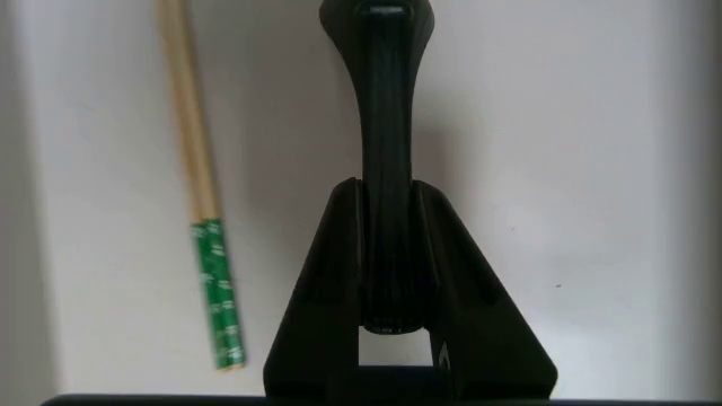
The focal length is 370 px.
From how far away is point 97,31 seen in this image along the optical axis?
161 mm

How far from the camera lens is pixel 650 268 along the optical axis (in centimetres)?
15.6

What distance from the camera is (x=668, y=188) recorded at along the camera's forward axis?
0.152 metres

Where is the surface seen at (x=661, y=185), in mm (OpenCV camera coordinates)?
(126, -7, 153)

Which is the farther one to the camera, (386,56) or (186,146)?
(186,146)

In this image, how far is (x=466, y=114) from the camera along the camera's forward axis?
15.6 centimetres

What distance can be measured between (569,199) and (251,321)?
0.154 meters

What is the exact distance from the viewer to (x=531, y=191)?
15.8 centimetres

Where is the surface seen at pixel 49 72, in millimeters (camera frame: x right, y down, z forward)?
(-140, -59, 166)

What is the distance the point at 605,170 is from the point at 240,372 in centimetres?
18.9

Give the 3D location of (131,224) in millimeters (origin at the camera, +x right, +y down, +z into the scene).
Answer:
(-107, 11, 173)

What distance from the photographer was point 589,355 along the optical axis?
0.162 m

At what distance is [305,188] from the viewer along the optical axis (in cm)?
16.7

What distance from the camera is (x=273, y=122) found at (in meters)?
0.162

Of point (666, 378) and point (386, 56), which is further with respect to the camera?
point (666, 378)

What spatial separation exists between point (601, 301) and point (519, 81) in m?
0.101

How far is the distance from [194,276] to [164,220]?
0.030 metres

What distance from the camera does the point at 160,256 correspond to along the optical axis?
0.573ft

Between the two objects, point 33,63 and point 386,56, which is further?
point 33,63

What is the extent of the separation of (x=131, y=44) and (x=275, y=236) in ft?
0.346

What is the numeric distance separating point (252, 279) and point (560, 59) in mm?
164
